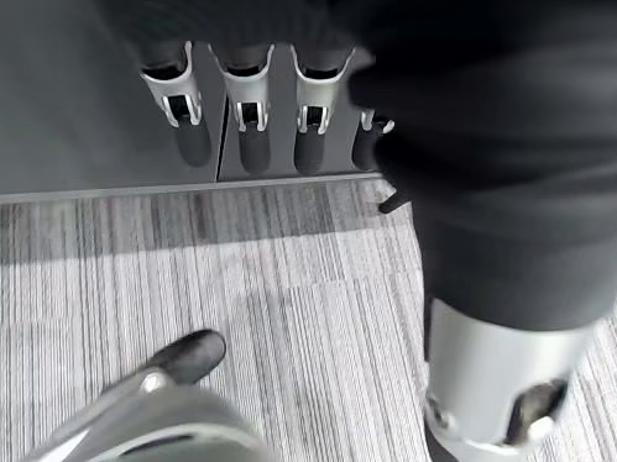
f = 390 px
Q: Compute the depth of point x=114, y=246 in camera coordinates. No need to be exact.
A: I'd say 61 centimetres.
Q: what depth is point x=93, y=352 at
No need to be exact.
A: Maybe 57 centimetres.
Q: Is the camera closer to point x=329, y=61 than to point x=246, y=11? Return a boolean.
A: false
Q: Find the distance between point x=411, y=352 and the camera. No need to be exact.
A: The camera is 69 centimetres from point x=411, y=352.
